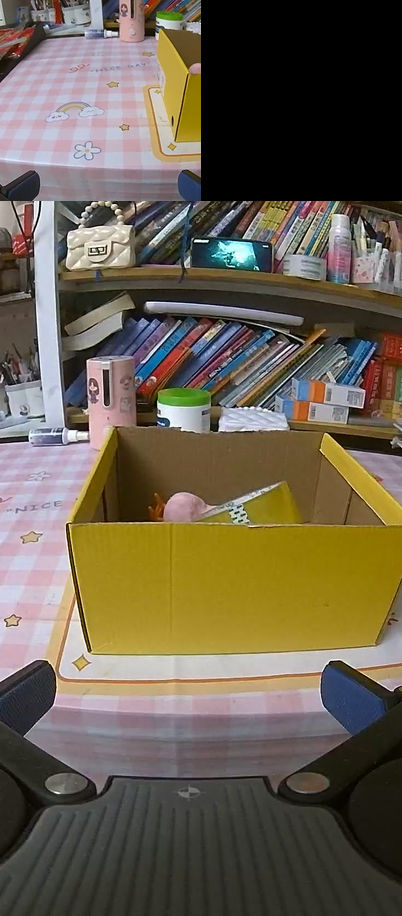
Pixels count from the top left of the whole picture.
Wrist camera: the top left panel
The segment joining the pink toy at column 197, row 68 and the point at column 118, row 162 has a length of 10.0 in.
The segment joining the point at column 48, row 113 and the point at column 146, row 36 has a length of 20.6 in.
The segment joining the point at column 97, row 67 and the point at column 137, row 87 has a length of 5.7 in.
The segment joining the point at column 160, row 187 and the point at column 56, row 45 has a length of 23.9 in.
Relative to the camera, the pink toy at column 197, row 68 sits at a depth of 15.9 in.
